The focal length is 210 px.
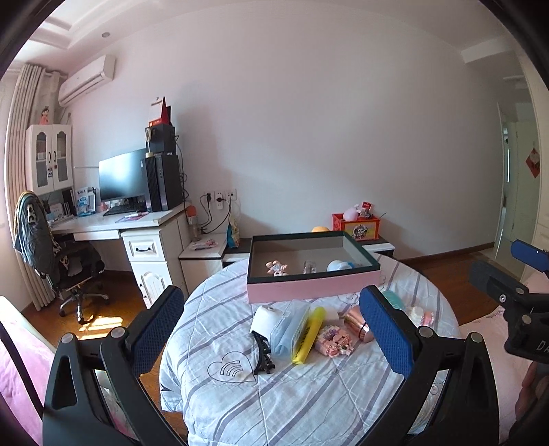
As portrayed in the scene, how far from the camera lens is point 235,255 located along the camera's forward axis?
4.453 ft

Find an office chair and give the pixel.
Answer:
(65, 261)

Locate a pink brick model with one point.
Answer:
(335, 341)

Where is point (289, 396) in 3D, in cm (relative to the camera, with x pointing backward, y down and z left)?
(-19.7, 20.8, -2.4)

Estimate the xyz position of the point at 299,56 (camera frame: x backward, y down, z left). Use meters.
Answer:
(-1.264, -1.339, -0.232)

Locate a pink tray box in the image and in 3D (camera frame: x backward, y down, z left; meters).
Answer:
(311, 286), at (-0.396, 0.119, -0.080)

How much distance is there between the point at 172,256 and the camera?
3.956ft

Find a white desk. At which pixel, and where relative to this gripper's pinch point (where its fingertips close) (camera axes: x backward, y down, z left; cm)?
(139, 223), offset (-91.8, -5.0, 74.9)

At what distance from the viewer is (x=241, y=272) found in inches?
20.36

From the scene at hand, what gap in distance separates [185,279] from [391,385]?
4.507 ft

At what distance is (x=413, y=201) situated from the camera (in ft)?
5.197

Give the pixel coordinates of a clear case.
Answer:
(288,329)

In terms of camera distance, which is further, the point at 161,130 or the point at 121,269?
the point at 121,269

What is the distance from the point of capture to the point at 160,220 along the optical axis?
107.7cm

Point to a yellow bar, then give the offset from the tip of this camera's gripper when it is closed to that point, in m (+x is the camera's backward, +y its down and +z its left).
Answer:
[309, 338], offset (-0.140, 0.127, -0.057)

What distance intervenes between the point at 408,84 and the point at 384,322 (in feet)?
7.150

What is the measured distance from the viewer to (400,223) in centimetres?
163.7

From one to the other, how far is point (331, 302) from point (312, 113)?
56.45 inches

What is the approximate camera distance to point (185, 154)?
4.792ft

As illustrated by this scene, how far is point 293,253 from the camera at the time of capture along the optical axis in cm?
60.3

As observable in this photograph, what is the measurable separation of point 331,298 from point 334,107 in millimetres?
1491

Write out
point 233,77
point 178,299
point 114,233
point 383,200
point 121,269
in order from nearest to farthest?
point 178,299 → point 114,233 → point 233,77 → point 383,200 → point 121,269
